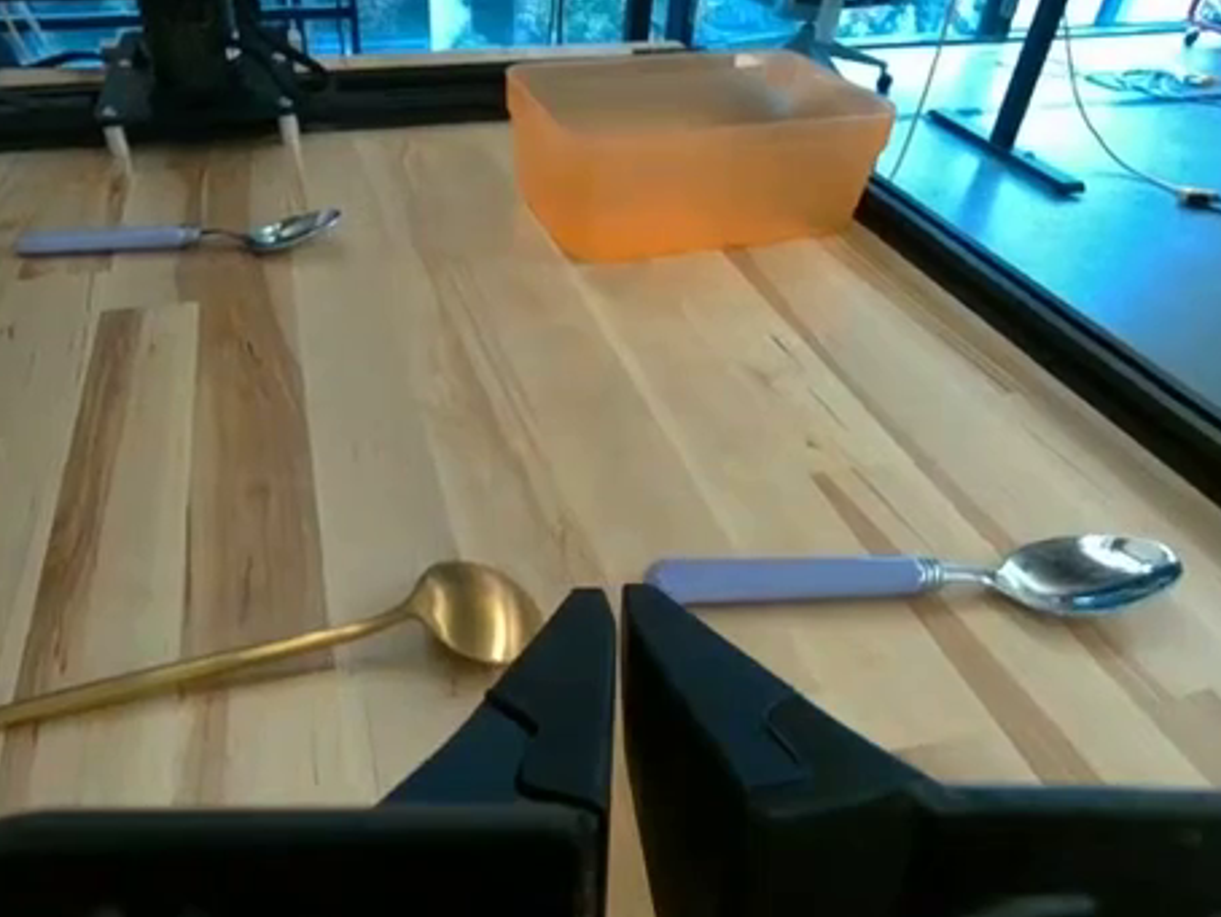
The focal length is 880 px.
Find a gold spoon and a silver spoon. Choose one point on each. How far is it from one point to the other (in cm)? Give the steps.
Gold spoon: at (469, 603), depth ≈ 26.0 cm
Silver spoon: at (1071, 576), depth ≈ 27.4 cm
Offset across the image ≈ 18.9 cm
Depth offset = 27.4 - 26.0 = 1.4 cm
Total distance = sqrt(offset across the image^2 + depth offset^2) = sqrt(18.9^2 + 1.4^2) = 19.0 cm
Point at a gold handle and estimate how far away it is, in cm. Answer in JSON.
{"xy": [116, 689], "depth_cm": 24.3}
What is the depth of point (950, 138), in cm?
310.3
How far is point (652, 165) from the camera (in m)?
0.426
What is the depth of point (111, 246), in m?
0.450
